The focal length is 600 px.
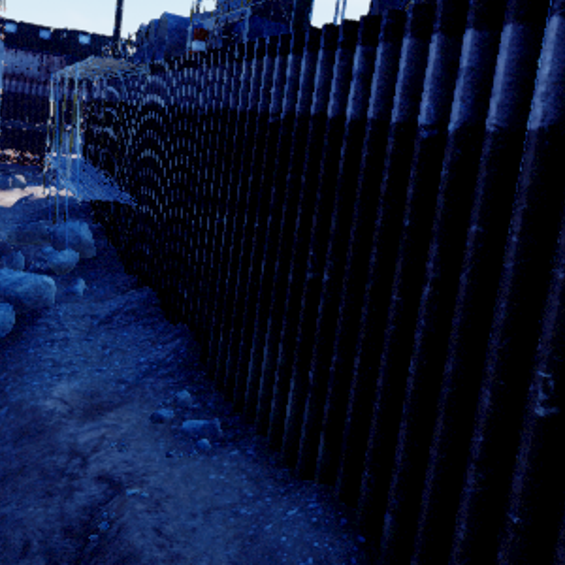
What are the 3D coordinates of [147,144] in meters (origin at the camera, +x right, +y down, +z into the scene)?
(-3.85, -4.11, 17.49)

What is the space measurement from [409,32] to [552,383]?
12.5 ft

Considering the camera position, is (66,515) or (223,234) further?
(223,234)

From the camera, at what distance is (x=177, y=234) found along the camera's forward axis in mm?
14408

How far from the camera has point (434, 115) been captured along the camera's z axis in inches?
228

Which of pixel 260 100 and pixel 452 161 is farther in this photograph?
pixel 260 100

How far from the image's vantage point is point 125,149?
2067cm

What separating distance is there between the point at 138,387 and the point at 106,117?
16346mm

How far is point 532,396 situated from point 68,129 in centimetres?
4433

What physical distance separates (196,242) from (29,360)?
4.17 meters

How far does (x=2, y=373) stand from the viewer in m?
12.9

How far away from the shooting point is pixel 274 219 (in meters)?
9.27

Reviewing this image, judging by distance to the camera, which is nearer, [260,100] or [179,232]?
[260,100]

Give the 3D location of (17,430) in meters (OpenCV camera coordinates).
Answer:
(-4.21, 2.29, 10.41)

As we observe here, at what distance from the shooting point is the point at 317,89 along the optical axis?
7935 mm

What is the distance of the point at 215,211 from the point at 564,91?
8.35 metres

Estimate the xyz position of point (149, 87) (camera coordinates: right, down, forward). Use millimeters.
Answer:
(-3853, -5805, 17530)

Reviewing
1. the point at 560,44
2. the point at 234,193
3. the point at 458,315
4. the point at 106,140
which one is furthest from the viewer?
the point at 106,140

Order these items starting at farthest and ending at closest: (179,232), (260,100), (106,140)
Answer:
(106,140)
(179,232)
(260,100)

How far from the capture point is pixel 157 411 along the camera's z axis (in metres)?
10.4

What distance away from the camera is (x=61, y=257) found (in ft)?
62.5

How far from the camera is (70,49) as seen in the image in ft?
180

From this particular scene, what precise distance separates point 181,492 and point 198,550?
3.57 feet
